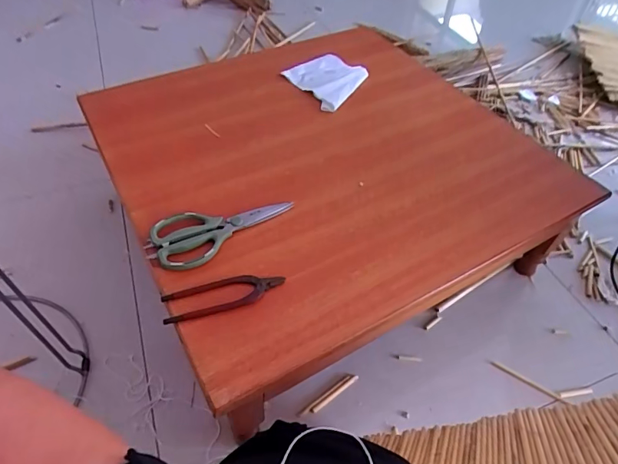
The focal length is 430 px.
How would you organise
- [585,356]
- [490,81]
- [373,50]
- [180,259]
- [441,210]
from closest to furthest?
1. [180,259]
2. [441,210]
3. [585,356]
4. [373,50]
5. [490,81]

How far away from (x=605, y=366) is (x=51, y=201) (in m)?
1.222

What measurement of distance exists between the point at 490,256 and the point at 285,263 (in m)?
0.294

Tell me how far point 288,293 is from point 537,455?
0.329 m

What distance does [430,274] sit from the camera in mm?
598

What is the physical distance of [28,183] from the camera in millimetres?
1090

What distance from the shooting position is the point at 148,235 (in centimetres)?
62.4

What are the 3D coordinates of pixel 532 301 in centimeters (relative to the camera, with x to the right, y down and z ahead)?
(43.9, 13.7, 85.2)

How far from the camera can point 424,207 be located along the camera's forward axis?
69.0cm

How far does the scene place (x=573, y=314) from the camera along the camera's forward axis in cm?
82.4

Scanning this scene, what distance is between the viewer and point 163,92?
2.897ft

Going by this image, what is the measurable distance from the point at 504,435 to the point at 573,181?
1.425ft

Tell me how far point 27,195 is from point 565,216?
1166mm

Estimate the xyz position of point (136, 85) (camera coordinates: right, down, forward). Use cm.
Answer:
(-35.8, -30.3, 89.7)

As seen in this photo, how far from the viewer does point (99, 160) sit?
108.4 centimetres

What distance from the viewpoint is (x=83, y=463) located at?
9.19 inches

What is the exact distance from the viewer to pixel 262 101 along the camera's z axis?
0.896 m

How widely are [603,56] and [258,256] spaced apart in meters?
1.383

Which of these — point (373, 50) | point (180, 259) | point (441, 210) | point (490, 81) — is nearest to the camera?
point (180, 259)

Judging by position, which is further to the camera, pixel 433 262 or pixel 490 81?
pixel 490 81

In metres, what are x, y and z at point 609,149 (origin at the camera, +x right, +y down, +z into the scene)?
(0.811, -0.222, 1.168)

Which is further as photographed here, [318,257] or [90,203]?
[90,203]

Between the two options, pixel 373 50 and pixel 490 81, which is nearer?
pixel 373 50
